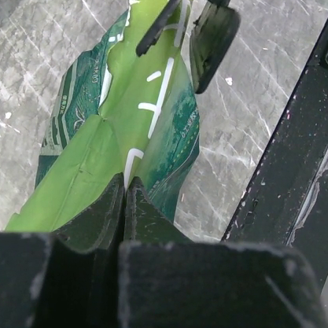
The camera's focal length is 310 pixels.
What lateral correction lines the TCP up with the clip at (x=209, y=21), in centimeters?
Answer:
Maybe 2.9 cm right.
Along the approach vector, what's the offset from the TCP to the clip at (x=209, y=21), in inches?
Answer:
That'd be 0.8 in.
